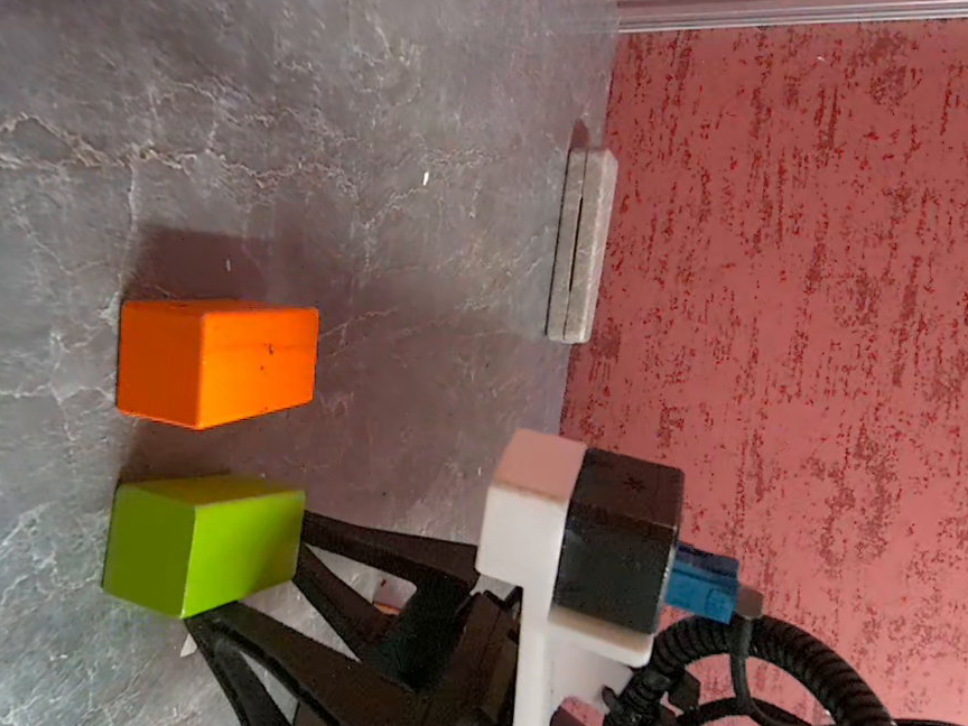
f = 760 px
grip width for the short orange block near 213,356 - 3.2 cm
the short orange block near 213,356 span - 6.1 cm
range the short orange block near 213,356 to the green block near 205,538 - 4.8 cm
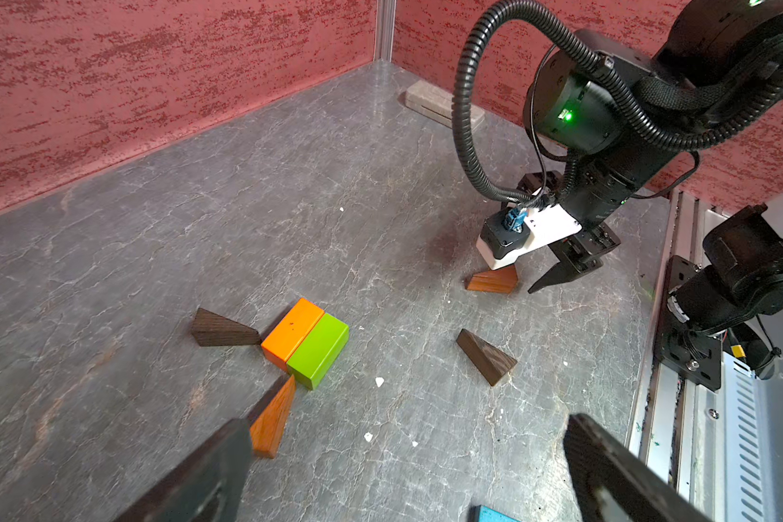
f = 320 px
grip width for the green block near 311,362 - 3.4 cm
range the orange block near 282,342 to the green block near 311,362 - 3.5 cm
